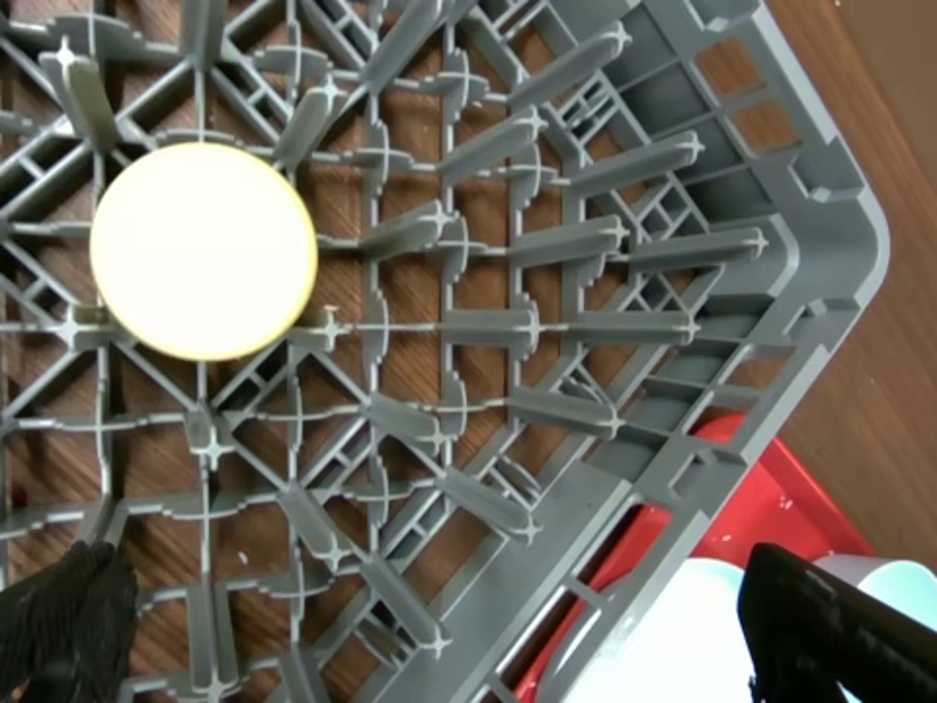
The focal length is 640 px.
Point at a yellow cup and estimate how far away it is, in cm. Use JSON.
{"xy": [205, 248], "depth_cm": 16.4}
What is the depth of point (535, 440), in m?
0.34
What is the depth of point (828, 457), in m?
0.43
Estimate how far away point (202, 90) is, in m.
0.26
